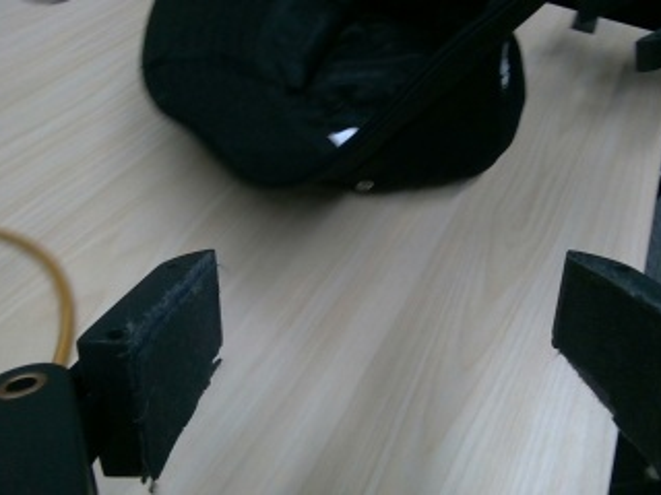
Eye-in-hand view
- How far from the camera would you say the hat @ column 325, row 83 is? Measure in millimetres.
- 317mm
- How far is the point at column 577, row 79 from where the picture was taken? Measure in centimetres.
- 35.4cm
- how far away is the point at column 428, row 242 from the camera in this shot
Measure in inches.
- 9.8in
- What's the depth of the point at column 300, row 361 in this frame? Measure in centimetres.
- 20.6cm
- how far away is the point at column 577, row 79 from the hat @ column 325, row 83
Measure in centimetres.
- 20.8cm
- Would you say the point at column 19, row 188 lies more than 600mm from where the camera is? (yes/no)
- no
